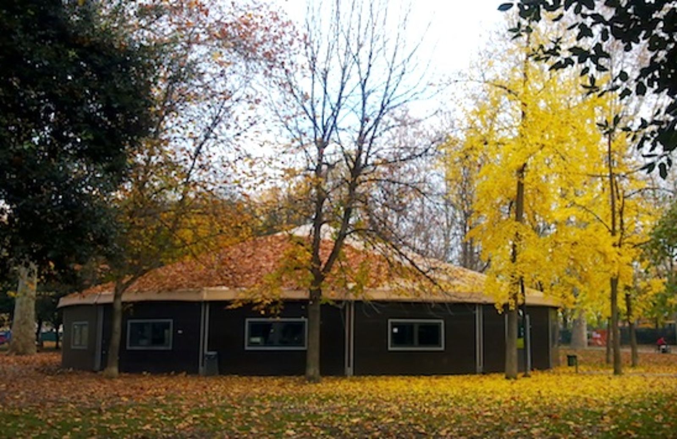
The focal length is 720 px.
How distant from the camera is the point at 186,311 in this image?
25812 millimetres

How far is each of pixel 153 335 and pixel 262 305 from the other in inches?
241

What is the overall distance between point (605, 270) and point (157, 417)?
17872 mm

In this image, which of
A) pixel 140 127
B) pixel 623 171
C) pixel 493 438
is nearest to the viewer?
pixel 493 438

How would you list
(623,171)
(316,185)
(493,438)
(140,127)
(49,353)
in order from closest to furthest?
(493,438), (140,127), (316,185), (623,171), (49,353)

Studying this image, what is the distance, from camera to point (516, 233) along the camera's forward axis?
23219 mm

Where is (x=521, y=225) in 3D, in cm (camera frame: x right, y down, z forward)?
(587, 20, 2316)

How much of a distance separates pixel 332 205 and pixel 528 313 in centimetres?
1188

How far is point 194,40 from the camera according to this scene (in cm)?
2127

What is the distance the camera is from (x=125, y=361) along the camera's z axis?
2638 centimetres

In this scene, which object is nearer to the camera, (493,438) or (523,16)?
(523,16)

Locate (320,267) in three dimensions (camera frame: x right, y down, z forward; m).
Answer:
(-0.56, 1.46, 21.89)

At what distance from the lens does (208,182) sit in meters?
22.0

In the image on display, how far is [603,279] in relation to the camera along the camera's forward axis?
2628cm

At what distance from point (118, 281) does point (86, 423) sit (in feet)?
41.9

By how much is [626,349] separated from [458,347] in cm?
3354

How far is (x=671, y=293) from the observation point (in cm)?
2028

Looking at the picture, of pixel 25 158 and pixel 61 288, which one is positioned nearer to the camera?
pixel 25 158

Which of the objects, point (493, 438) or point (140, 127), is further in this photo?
point (140, 127)

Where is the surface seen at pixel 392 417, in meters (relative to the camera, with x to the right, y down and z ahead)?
(0.92, 3.39, 12.31)

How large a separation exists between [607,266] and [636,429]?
51.3ft

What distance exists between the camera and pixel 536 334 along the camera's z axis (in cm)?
2930

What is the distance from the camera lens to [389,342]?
25859 millimetres
